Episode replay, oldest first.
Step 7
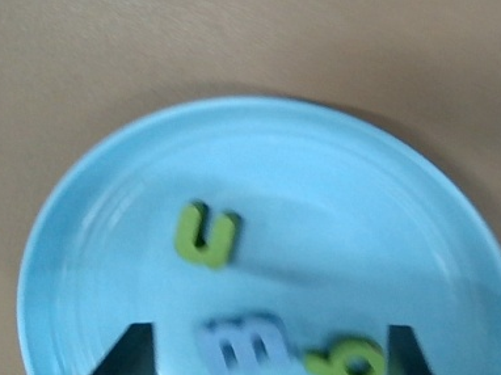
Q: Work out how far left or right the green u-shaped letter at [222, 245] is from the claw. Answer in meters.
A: left: 0.022
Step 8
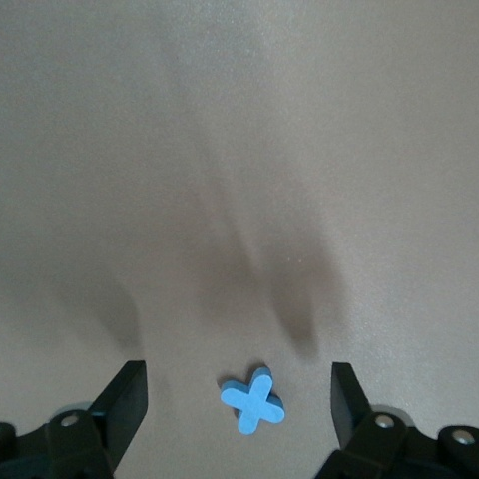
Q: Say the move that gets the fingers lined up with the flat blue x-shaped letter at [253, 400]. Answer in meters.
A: right: 0.007; down: 0.006
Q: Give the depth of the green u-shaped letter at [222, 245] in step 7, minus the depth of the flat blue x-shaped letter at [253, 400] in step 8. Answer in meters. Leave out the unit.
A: 0.037
